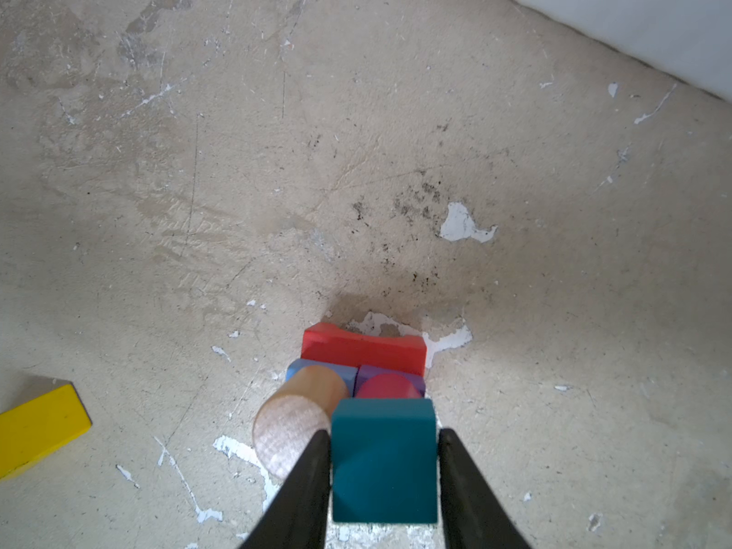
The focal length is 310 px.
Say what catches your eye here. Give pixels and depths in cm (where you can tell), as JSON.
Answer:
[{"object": "teal cube", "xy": [384, 461], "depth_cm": 8.6}, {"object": "red arch", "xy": [362, 348], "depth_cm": 14.7}, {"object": "pink cylinder", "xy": [388, 387], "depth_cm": 12.0}, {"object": "blue block", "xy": [343, 373]}, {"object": "tan cylinder", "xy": [298, 421], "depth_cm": 10.5}]

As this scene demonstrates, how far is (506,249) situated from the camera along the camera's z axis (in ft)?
0.560

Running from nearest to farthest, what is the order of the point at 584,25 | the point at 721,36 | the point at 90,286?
the point at 721,36, the point at 584,25, the point at 90,286

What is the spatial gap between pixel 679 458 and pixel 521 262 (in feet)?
0.428

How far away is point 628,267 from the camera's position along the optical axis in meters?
0.164

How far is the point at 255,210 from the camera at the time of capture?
0.610 feet

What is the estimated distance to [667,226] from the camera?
0.531 ft

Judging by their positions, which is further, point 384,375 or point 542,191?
point 542,191

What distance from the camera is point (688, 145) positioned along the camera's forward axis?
161mm

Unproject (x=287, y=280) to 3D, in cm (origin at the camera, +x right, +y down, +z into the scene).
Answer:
(-4.5, 0.3, 18.4)

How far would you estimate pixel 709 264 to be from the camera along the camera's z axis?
15.9 centimetres

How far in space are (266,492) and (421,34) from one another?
265 millimetres

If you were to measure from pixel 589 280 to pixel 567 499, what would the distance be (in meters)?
0.115

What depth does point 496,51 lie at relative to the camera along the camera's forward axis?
6.81 inches

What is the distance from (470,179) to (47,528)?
31.8 cm

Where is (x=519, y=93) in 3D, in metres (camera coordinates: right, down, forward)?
(0.088, -0.097, 0.171)

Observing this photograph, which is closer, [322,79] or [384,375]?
[384,375]

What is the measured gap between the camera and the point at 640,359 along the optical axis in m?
0.162
